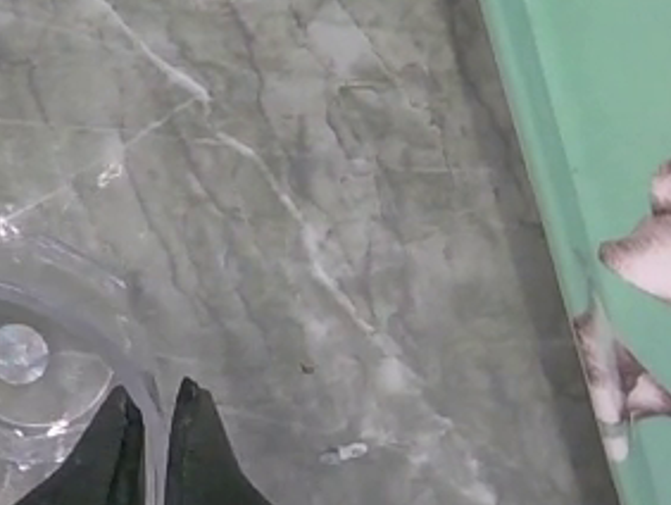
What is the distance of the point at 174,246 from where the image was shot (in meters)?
0.19

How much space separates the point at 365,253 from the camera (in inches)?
7.88

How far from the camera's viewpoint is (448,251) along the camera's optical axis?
0.20 m

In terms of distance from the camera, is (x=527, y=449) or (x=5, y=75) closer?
(x=5, y=75)

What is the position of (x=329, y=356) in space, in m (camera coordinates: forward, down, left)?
(0.204, 0.022, 0.002)

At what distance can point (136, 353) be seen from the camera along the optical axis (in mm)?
198

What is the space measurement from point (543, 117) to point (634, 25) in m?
0.02

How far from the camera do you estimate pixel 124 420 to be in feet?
0.39

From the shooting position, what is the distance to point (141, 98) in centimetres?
18.7

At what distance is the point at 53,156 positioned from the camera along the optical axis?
0.19 metres

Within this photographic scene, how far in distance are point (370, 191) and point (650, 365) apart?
0.07m

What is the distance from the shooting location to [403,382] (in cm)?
20.7

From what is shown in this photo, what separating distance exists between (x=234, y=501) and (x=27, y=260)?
0.11 metres

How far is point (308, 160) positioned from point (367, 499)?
0.08 m

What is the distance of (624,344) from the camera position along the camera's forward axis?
20.9 cm

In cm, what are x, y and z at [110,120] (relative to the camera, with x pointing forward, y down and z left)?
(18.7, -2.7, 4.6)

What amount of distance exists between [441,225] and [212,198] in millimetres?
48

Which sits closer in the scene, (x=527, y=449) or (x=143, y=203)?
(x=143, y=203)

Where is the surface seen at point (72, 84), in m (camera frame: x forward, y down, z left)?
(0.185, -0.034, 0.053)

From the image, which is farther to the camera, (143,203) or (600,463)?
(600,463)
